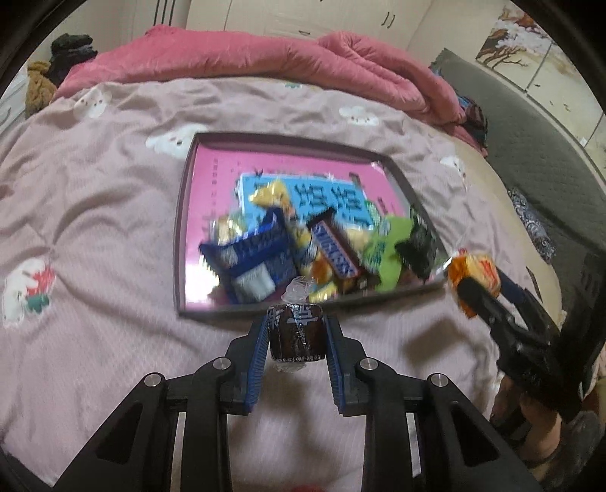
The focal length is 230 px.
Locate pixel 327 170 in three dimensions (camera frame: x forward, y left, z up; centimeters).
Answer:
(31.4, -4.1, 12.6)

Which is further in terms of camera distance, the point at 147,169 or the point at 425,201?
the point at 425,201

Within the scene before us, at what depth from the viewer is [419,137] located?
520 millimetres

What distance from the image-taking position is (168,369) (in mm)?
134

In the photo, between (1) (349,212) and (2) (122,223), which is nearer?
(2) (122,223)

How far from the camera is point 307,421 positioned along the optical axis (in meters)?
0.151

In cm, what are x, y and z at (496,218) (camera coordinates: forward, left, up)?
(42.1, -49.4, 10.1)

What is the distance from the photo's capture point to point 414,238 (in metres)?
0.207

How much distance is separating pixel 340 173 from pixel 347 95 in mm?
304

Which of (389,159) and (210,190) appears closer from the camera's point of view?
(210,190)

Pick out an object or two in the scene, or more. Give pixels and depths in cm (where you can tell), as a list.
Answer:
- blue packet [253,257]: 16.8 cm
- pink bedspread [94,226]
- small dark brown wrapped candy [296,331]: 10.9 cm
- grey tray [181,235]: 18.6 cm

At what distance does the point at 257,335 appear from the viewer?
10.0 cm

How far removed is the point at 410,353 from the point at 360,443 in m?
0.105

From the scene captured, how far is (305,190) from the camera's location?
0.278 meters

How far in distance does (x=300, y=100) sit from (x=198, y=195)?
325 millimetres

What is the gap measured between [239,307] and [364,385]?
0.108 metres

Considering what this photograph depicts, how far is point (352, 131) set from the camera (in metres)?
0.375

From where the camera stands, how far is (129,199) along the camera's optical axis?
19.7 cm
